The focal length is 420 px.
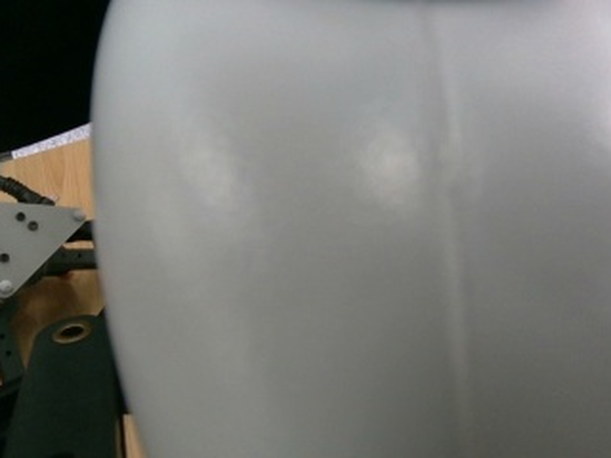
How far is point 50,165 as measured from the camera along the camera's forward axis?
0.400m

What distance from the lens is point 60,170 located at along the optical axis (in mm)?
396

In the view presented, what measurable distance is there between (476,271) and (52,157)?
0.463m

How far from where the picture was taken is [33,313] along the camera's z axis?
0.974ft

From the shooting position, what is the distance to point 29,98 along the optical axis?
3.252 ft

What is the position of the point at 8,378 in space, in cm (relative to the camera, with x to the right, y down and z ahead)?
(-16.8, 8.5, 22.0)

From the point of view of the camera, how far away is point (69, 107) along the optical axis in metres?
1.074

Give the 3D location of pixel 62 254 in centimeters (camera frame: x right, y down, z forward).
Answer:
(-16.1, 1.7, 26.0)

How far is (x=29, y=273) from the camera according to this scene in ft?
0.646

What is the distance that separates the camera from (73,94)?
1057mm

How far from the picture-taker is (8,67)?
91.6 cm

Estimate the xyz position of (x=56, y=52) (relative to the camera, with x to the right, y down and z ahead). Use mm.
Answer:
(-609, -432, 957)

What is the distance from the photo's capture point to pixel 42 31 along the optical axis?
2.984 ft
